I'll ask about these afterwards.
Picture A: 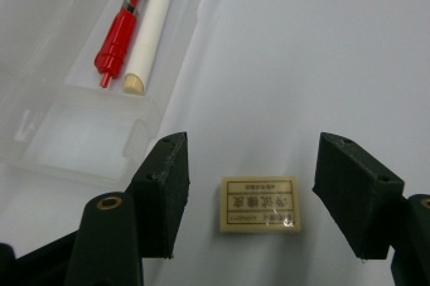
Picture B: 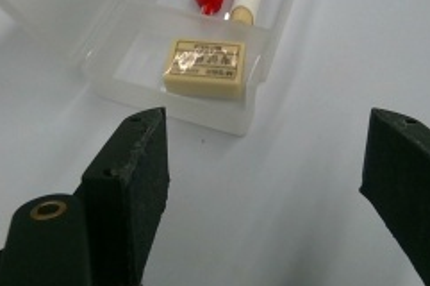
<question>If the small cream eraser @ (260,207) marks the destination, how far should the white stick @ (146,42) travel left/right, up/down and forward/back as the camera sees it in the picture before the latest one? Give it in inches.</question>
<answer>right by 2.4, down by 3.3 and back by 1.6</answer>
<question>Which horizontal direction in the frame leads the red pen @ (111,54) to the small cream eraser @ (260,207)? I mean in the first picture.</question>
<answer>right</answer>
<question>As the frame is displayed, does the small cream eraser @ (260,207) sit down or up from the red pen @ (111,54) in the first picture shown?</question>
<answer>down</answer>
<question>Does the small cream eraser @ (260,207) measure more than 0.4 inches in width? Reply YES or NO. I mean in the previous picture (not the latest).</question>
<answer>YES</answer>
